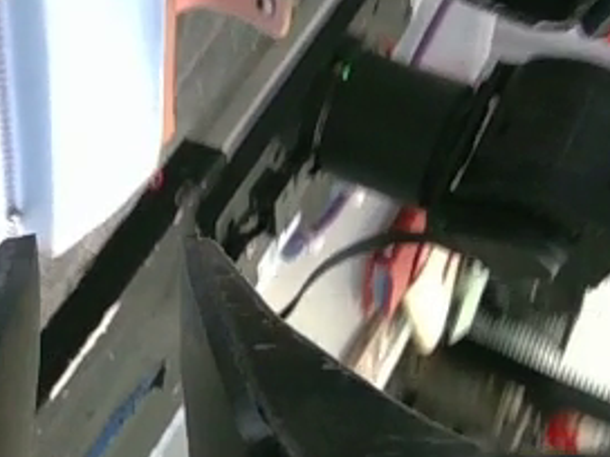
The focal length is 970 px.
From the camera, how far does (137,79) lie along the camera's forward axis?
0.291 metres

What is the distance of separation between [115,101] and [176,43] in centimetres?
4.1

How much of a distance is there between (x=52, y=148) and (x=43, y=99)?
0.019 m

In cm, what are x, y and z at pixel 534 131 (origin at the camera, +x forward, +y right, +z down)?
(39.9, 8.7, -3.9)

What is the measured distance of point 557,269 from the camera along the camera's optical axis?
400 millimetres

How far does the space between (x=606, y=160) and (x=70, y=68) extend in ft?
0.736

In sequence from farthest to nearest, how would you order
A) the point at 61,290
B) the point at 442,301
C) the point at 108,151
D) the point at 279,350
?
the point at 442,301 → the point at 61,290 → the point at 108,151 → the point at 279,350

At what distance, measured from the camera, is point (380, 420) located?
0.276 ft

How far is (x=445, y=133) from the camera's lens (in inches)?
16.72

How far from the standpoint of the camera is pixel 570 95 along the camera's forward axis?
1.325ft

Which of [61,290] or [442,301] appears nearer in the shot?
[61,290]

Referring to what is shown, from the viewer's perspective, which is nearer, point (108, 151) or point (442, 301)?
point (108, 151)

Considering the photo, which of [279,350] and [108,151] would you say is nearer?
[279,350]

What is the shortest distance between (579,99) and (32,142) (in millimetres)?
235

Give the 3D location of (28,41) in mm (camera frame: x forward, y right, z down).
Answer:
(232, -69, -47)

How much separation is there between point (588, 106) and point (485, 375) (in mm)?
4189

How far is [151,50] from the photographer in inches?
11.49

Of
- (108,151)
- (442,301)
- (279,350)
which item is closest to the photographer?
(279,350)

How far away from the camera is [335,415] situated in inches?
3.32

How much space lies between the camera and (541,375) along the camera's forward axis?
4.367m

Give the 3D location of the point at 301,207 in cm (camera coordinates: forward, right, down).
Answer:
(47.7, -0.4, -1.1)

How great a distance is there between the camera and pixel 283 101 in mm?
423

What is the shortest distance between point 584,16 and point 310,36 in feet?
0.800
